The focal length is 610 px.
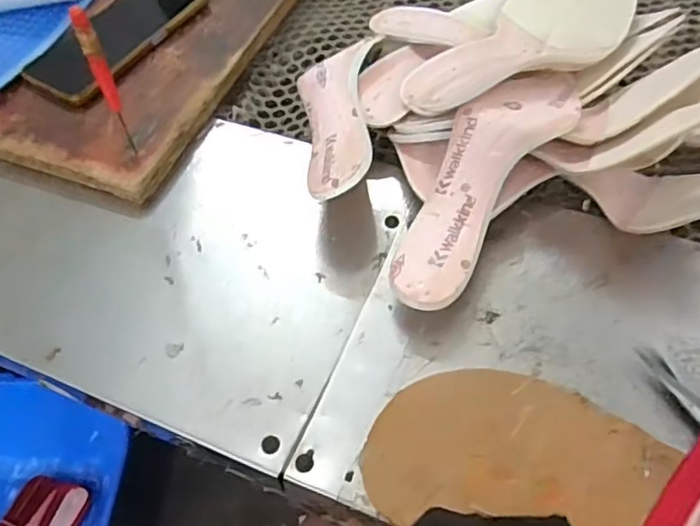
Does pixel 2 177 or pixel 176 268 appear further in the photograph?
pixel 2 177

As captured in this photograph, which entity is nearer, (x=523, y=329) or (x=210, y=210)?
(x=523, y=329)

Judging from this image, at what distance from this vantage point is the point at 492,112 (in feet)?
1.28

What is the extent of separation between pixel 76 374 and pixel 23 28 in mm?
338

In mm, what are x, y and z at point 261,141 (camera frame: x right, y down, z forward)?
(-70, -96, 482)

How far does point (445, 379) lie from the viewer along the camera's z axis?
35.8 cm

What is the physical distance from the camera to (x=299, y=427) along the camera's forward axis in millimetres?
353

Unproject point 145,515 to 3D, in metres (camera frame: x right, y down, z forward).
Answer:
(-0.329, 0.407, 0.983)

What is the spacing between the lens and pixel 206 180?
18.12 inches

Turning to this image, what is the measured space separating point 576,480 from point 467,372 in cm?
8.1

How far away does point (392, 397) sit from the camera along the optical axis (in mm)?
358

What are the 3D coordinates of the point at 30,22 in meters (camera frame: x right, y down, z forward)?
(-0.288, -0.217, 0.549)

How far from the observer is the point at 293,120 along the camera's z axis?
0.52 m

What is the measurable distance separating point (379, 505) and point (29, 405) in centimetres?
93.5

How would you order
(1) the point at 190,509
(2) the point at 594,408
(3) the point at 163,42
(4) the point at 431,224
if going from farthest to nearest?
(1) the point at 190,509
(3) the point at 163,42
(4) the point at 431,224
(2) the point at 594,408

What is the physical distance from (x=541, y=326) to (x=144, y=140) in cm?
31.4

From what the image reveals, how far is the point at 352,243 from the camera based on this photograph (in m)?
0.42

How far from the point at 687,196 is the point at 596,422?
0.511ft

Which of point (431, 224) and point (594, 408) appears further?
point (431, 224)

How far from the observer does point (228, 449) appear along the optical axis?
13.76 inches

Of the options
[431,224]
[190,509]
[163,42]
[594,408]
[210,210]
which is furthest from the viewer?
[190,509]

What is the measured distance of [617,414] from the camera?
338 mm

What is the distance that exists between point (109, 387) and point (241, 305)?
94 millimetres
